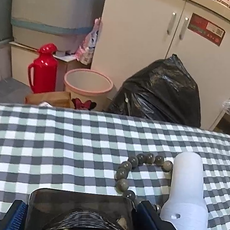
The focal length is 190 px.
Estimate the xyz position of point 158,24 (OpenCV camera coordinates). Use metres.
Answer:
(0.201, -0.396, 0.731)

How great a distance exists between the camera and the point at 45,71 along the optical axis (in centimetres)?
82.2

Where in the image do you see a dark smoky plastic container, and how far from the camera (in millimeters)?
[79,229], 71 millimeters

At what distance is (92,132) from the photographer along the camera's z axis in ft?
0.68

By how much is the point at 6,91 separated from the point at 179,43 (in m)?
1.02

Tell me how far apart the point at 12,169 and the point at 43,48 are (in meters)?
0.77

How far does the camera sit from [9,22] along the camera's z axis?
37.23 inches

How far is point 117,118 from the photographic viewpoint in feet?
0.78

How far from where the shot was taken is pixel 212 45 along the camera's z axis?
2.176ft

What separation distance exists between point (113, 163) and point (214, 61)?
722 mm

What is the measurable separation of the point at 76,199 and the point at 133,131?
5.70 inches

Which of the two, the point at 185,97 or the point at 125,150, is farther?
the point at 185,97

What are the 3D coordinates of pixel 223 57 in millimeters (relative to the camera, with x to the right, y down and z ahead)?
(456, -260, 662)

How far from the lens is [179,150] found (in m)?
0.23

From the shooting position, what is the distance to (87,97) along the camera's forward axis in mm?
837

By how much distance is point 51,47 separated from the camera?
0.80 meters

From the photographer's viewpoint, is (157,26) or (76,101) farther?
(76,101)

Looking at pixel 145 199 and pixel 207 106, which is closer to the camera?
pixel 145 199
